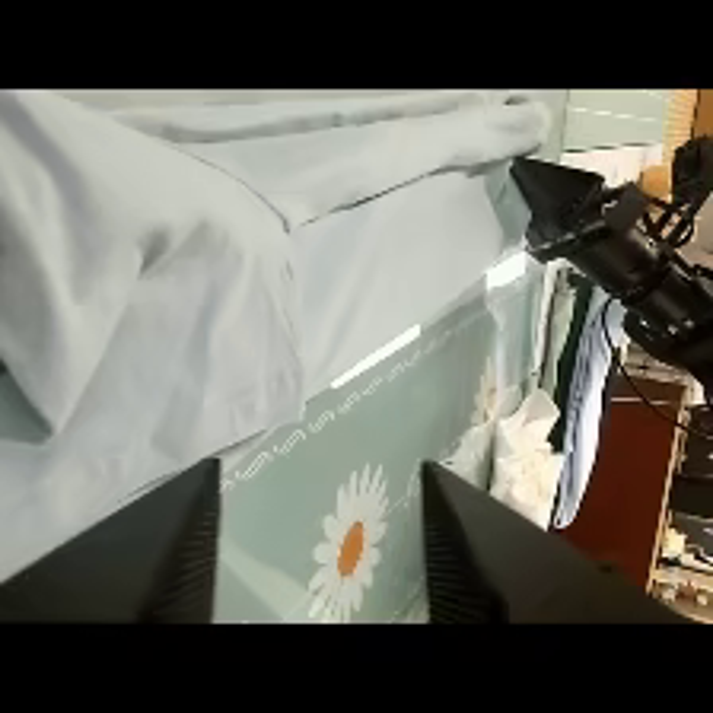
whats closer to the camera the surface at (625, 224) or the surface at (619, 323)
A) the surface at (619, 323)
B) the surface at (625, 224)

B)

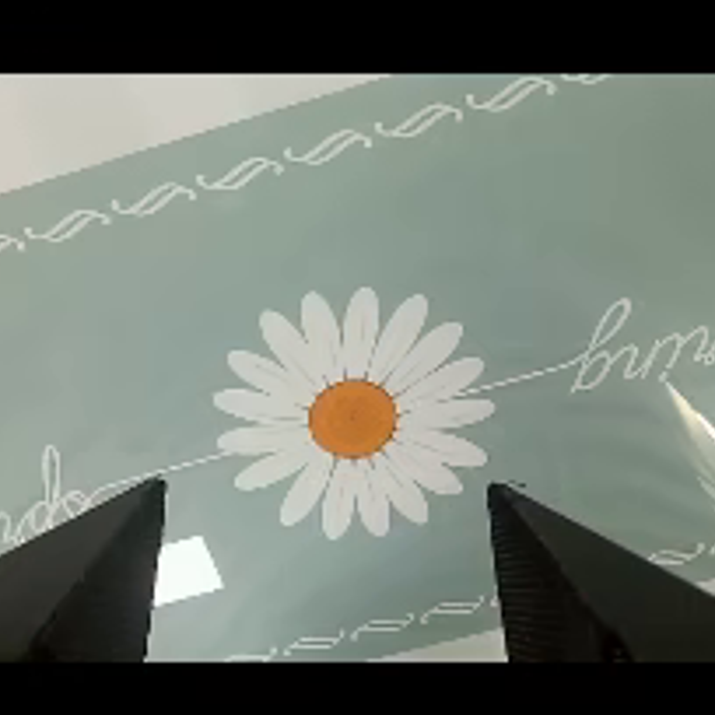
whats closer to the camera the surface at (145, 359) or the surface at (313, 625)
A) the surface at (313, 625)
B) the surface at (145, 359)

B)

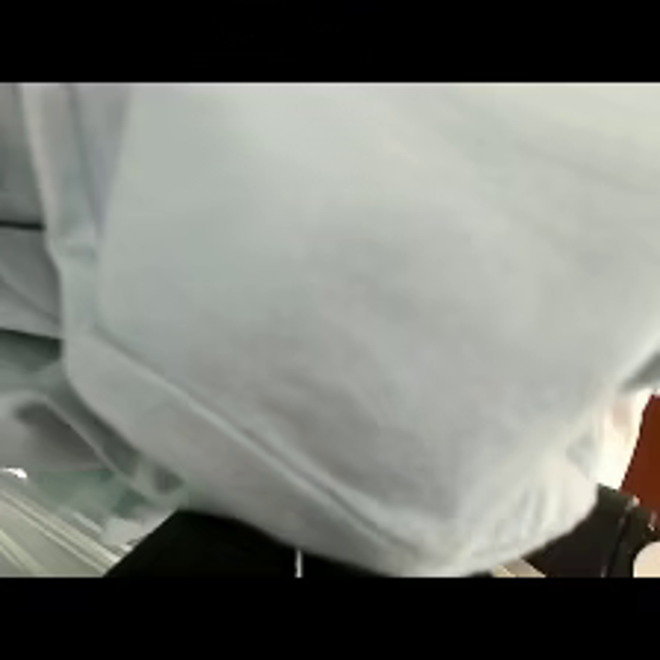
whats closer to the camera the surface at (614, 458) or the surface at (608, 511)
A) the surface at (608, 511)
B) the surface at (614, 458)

A)

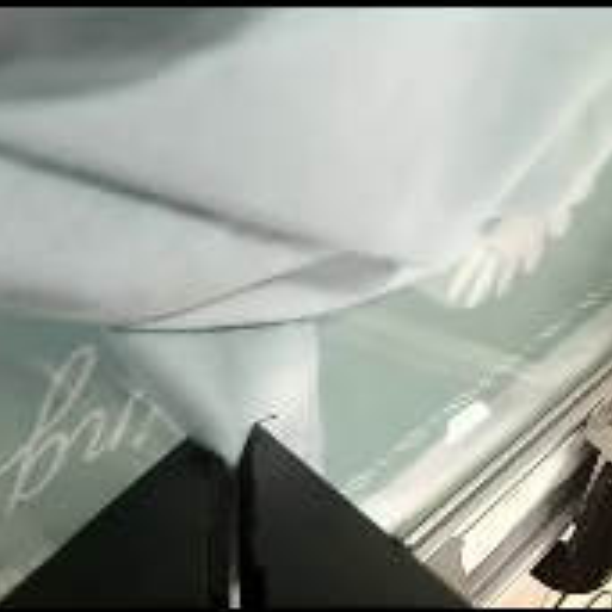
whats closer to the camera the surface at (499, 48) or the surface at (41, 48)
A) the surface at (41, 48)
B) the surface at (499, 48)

A)

